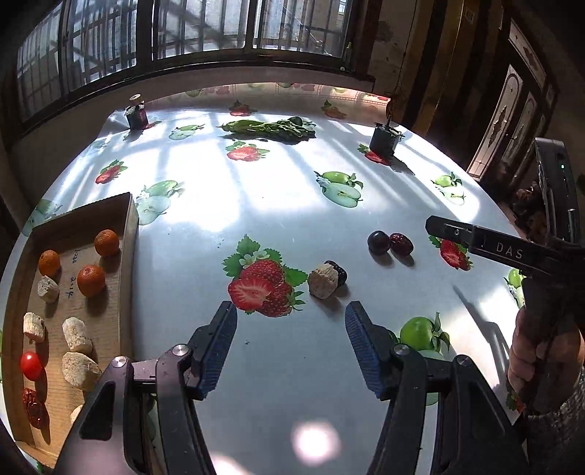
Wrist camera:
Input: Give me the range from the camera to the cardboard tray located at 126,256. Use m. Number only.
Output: 0.172
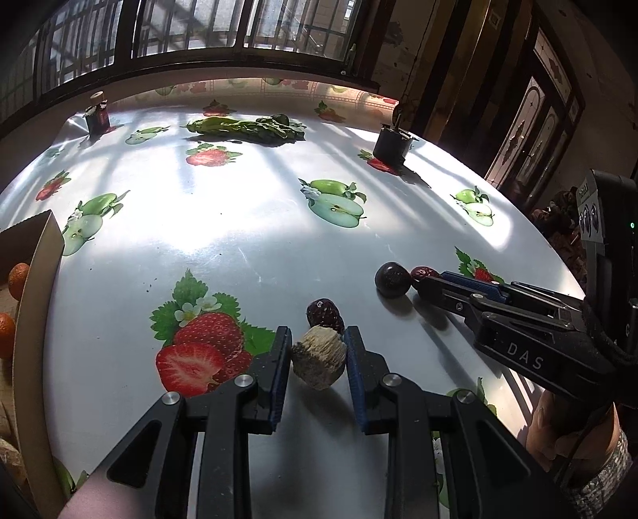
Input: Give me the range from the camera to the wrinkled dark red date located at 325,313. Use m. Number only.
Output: 0.139
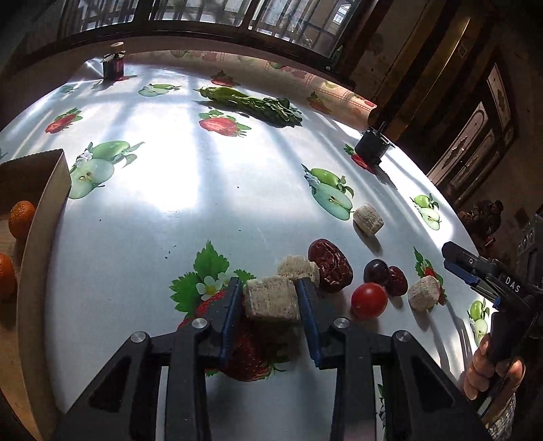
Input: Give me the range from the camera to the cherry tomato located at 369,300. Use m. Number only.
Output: 0.134
